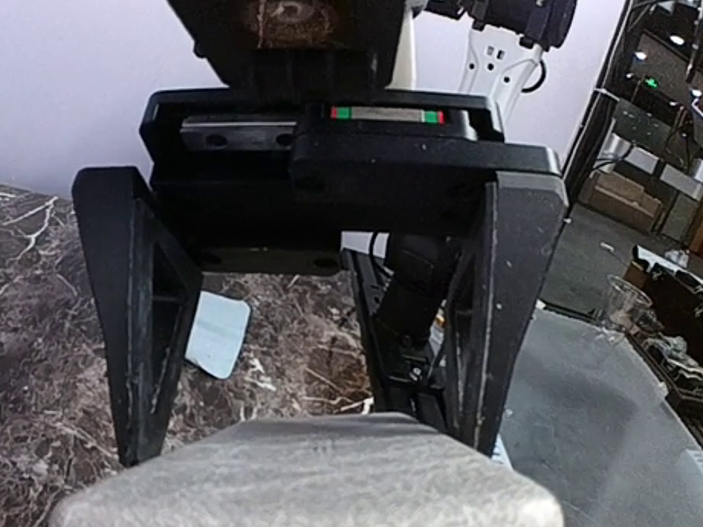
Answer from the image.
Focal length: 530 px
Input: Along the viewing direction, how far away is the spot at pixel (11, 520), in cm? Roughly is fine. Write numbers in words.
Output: twenty-three centimetres
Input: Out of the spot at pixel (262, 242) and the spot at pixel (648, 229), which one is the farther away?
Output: the spot at pixel (648, 229)
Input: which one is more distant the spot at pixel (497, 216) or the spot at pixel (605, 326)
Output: the spot at pixel (605, 326)
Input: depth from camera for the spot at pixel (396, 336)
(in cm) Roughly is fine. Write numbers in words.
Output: fifty-six centimetres
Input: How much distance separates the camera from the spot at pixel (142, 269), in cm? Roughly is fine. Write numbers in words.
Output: thirteen centimetres
